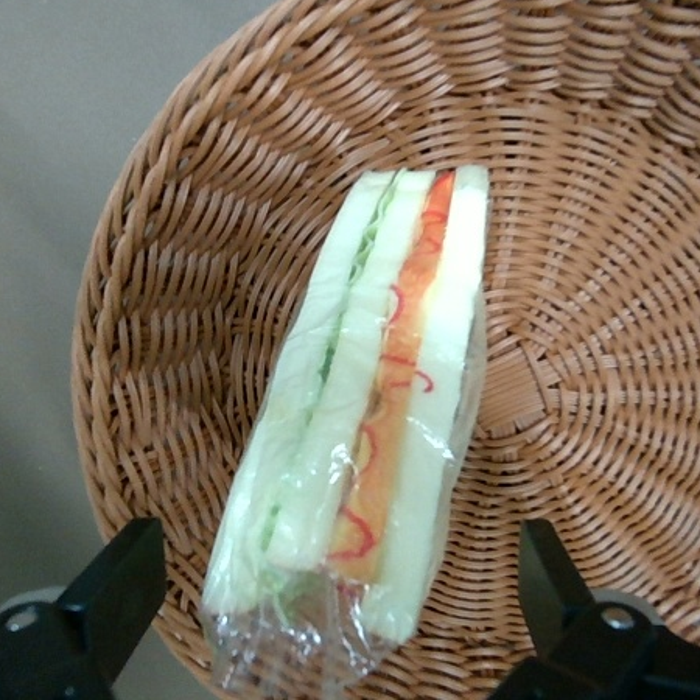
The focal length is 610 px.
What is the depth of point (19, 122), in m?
0.24
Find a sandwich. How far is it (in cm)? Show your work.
Pixel: (372, 405)
Opposite edges: (273, 372), (468, 425)
Span in the image = √((468 - 273)² + (425 - 372)²) = 202 px
True span ≈ 5.4 cm
Distance from the camera = focal length · true span / span in the image = 610 · 5.4 / 202 = 16.3 cm
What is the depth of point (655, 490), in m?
0.23
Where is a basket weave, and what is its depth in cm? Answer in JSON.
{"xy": [668, 265], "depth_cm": 21.9}
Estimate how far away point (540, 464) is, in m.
0.23
